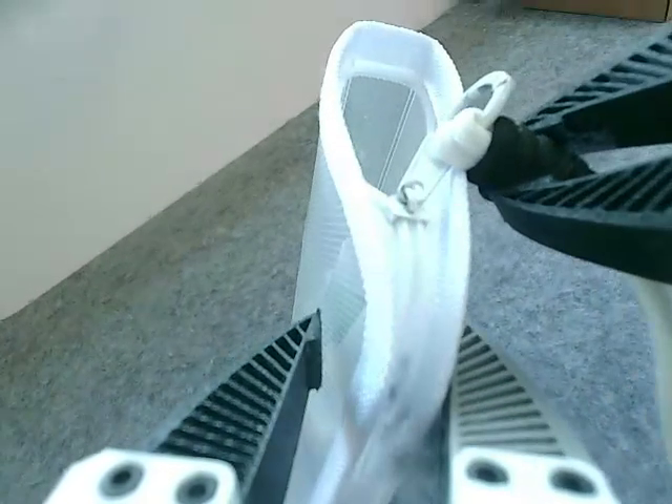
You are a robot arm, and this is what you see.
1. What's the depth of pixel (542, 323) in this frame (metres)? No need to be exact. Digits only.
0.31
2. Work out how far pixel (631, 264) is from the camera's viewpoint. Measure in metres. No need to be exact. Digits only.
0.09
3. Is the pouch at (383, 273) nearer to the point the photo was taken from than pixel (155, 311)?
Yes.
